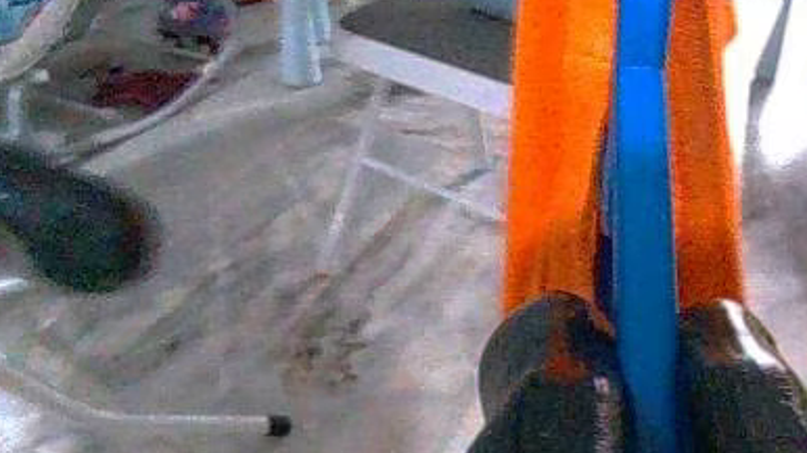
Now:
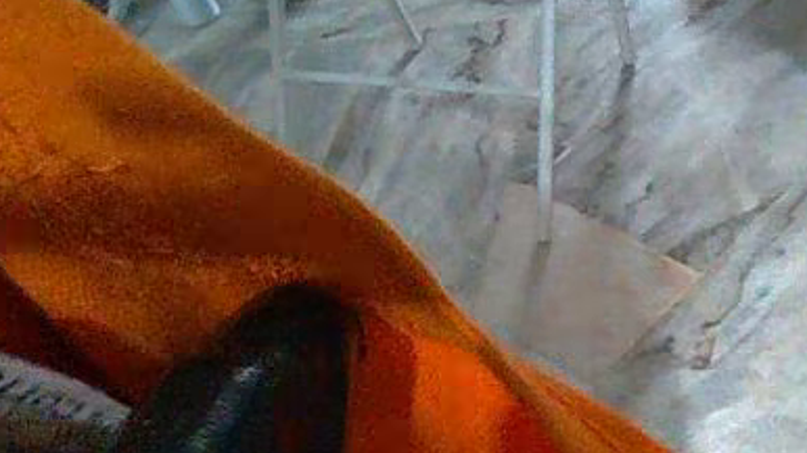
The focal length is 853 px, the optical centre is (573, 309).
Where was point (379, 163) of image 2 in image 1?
[417, 259]
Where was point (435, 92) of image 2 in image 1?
[486, 214]
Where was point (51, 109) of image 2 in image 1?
moved
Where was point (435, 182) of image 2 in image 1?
[463, 295]
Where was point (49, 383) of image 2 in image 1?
moved
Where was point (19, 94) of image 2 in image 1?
moved
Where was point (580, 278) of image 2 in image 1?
hidden
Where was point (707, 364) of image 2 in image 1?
out of view
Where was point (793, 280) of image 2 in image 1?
out of view
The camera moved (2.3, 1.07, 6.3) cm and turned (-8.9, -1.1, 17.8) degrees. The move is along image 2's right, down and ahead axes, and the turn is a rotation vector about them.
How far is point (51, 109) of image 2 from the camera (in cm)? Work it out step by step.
Same point in image 1: it moved, so can't triangulate
Depth ≈ 7.7 cm
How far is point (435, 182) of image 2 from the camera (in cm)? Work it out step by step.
Same point in image 1: (463, 295)
Lens distortion: small
Without the rotation = (463, 295) rotated by (8.9, 1.1, -17.8) degrees = (459, 196)
Shift in x = 459 − 435 = 24 px
Pixels from centre = 459 − 573 = -114 px
Depth = (focal length × move right − pixels from centre × move ahead) ÷ shift = (853 × 2.3 − (-114) × 6.3) ÷ 24 = (1961.9 − (-718.2)) ÷ 24 = 2680.1 ÷ 24 = 111.7 cm
